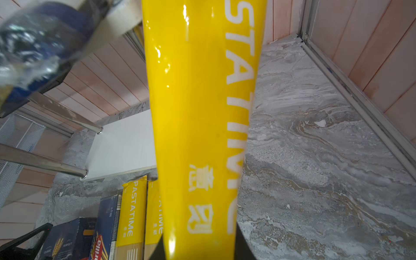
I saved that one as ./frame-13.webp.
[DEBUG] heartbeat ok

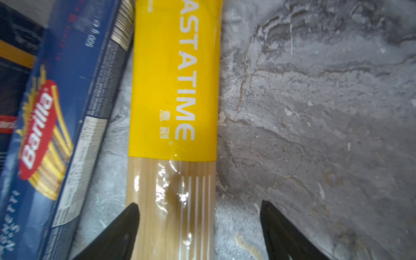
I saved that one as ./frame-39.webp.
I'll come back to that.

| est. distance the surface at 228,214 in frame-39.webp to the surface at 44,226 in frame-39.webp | 6.4 inches. |
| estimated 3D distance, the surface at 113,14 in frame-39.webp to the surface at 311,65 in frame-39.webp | 7.1 inches. |
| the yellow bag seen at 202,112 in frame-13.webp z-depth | 2.1 inches. |
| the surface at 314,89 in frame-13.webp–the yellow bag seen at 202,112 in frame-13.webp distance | 18.0 inches. |
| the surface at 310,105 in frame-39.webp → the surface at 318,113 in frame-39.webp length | 0.4 inches. |
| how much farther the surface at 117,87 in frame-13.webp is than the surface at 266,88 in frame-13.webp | 6.1 inches. |
